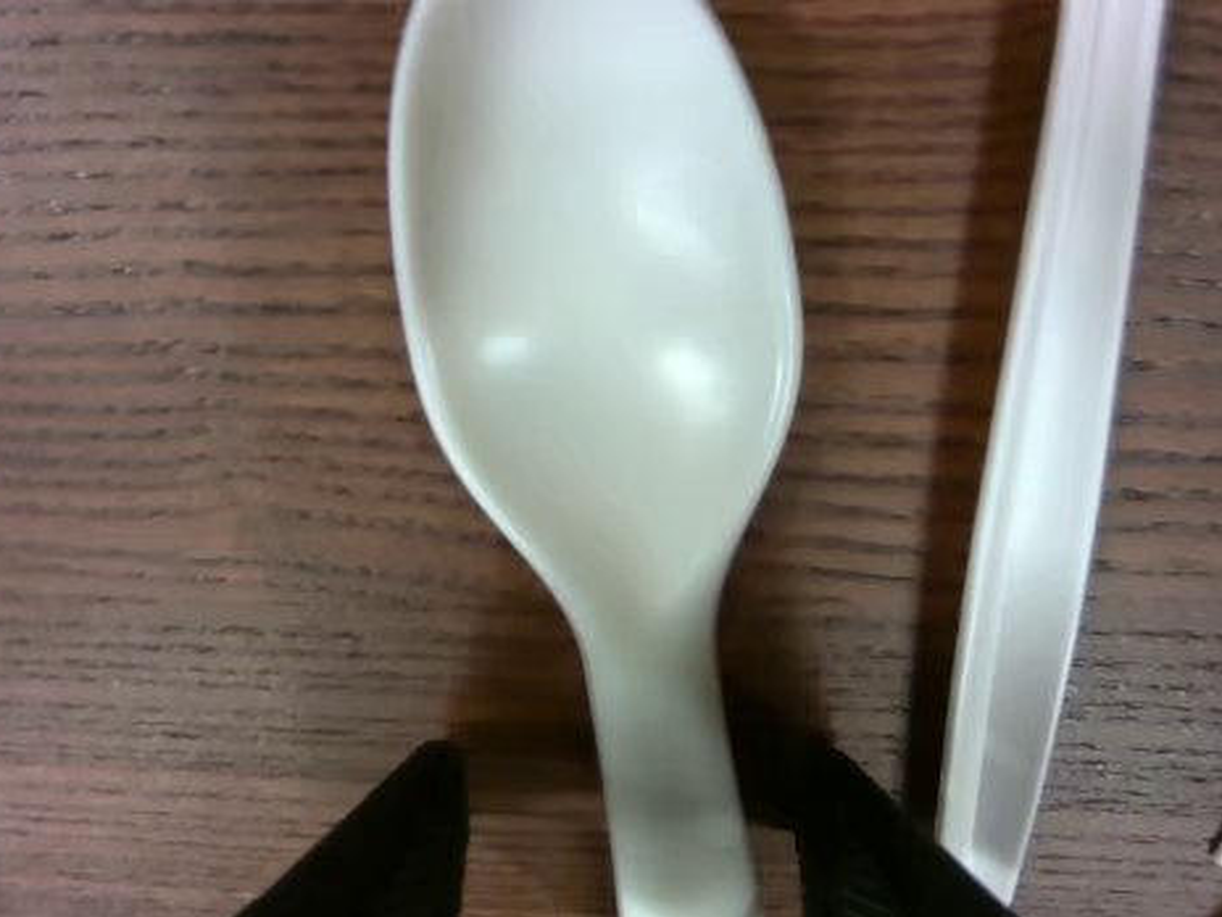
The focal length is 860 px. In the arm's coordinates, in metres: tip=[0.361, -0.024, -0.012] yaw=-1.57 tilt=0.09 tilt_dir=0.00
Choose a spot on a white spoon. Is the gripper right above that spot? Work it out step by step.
White spoon: pixel (599, 291)
Going straight down, the gripper lands at: (627, 784)
Gap right in the image ≈ -0.003 m
Gap up in the image ≈ 0.054 m
Image right, in the arm's axes = (cos(yaw), sin(yaw)) = (cos(-1.57), sin(-1.57)) = (0.001, -1.000)
Image up, in the arm's axes = (-sin(yaw), cos(yaw)) = (1.000, 0.001)
Move = gap right × image right + gap up × image up = -0.003 × (0.001, -1.000) + 0.054 × (1.000, 0.001) = (0.054, 0.003) m
Target = tip + move = (0.361, -0.024) + (0.054, 0.003) = (0.415, -0.021) m
Length of the move = √(0.054² + 0.003²) = 0.054 m
Lined up (within 0.02 m)? 0.054 ≥ 0.02, so no
